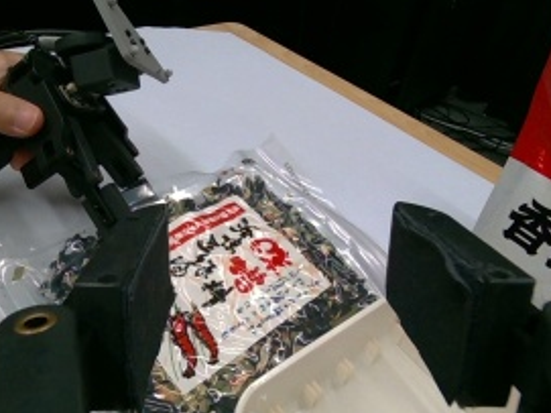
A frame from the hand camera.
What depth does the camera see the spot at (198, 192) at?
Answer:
Around 364 millimetres
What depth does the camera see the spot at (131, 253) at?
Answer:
Around 77 millimetres
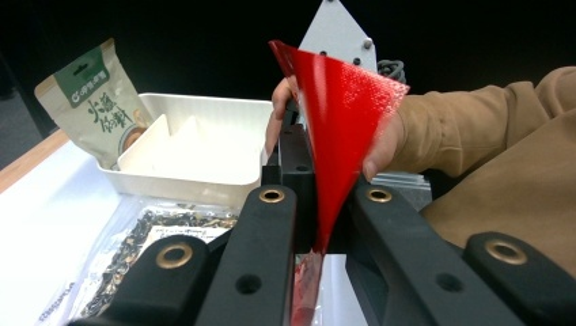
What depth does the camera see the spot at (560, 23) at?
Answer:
Around 538 millimetres
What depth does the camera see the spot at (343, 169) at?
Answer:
Around 75 millimetres
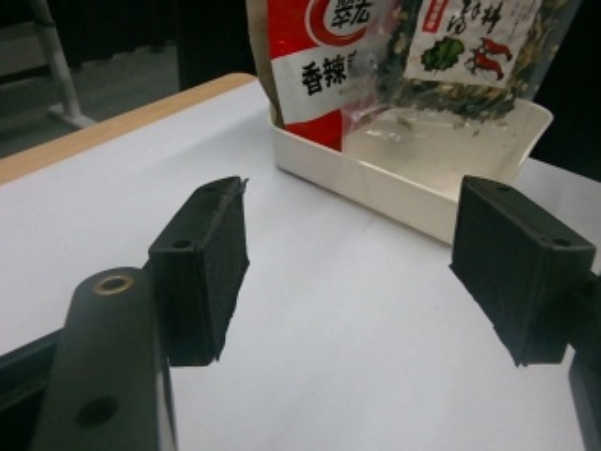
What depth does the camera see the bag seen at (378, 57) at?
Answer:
Around 353 millimetres
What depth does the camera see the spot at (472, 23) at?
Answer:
Around 316 millimetres
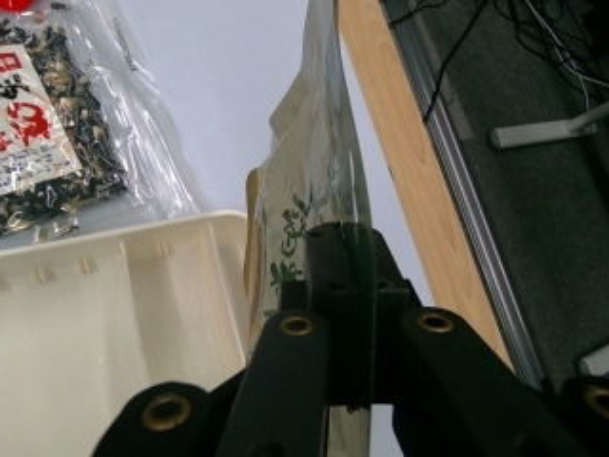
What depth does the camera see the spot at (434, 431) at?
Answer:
Around 60 millimetres
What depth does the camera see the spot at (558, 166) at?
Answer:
Around 1453 millimetres
